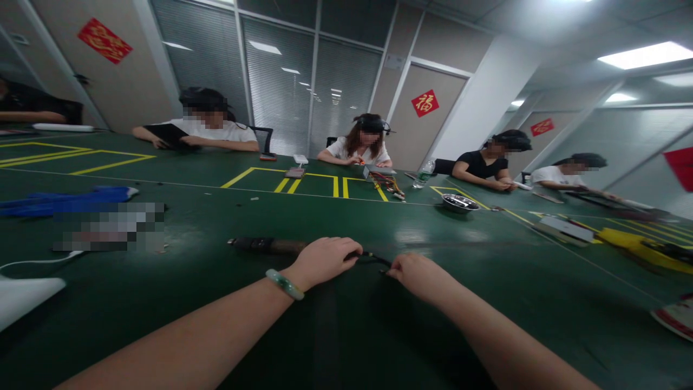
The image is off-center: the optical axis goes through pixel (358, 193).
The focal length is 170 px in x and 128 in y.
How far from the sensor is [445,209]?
2.417 ft

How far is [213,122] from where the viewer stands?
1.06m

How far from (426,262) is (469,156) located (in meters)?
1.43

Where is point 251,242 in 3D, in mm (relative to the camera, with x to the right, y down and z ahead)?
(-218, 132, 341)

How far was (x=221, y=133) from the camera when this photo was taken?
1.10 m

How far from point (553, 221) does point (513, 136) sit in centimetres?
84.2

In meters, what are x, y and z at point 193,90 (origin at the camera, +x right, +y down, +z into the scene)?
(-0.924, -0.772, 0.934)

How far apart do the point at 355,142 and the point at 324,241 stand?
97.9 cm

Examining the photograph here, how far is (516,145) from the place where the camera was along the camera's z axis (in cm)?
118.7

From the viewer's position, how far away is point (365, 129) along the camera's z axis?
1051 millimetres

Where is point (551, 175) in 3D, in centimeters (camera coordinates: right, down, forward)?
(209.0, -25.7, 181.1)

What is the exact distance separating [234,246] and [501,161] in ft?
6.06

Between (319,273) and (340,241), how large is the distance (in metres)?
0.08

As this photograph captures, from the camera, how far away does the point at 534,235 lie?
0.69 meters

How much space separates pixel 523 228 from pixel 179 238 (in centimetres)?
113.4

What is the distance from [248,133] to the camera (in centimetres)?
113.7

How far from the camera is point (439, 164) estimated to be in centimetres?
244.2

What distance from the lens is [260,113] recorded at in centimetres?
271.9
